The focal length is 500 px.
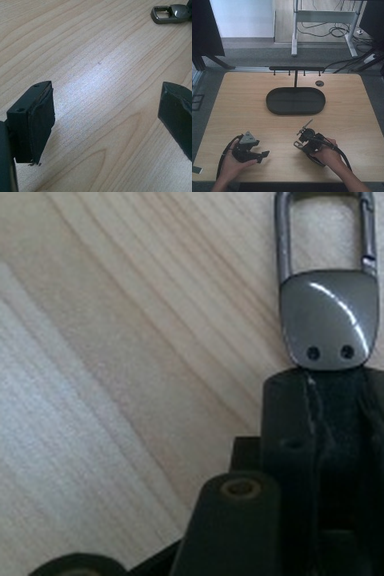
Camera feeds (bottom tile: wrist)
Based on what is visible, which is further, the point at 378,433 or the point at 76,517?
the point at 76,517

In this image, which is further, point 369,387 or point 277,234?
point 277,234

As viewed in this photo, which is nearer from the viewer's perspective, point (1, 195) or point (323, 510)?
point (323, 510)

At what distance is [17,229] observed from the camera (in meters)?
0.12

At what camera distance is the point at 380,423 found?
74 millimetres

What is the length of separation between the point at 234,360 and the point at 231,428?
0.01m

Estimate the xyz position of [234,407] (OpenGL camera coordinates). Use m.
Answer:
(0.010, -0.005, -0.112)

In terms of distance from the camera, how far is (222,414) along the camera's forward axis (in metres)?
0.11

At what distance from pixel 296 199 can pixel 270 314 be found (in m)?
0.03

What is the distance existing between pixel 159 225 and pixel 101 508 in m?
0.07

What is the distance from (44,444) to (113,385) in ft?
0.07

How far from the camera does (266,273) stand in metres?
0.11

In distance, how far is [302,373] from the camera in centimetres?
8.6

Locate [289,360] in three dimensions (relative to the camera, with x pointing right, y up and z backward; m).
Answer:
(0.022, 0.005, -0.109)

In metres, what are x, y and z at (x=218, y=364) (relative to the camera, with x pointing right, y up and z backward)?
(0.006, 0.004, -0.113)

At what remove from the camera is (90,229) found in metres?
0.12

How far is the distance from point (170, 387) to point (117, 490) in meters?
0.03

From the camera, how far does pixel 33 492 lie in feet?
0.41

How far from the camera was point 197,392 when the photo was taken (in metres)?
0.11

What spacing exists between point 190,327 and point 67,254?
0.03 metres

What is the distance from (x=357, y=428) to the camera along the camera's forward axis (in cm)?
8.2
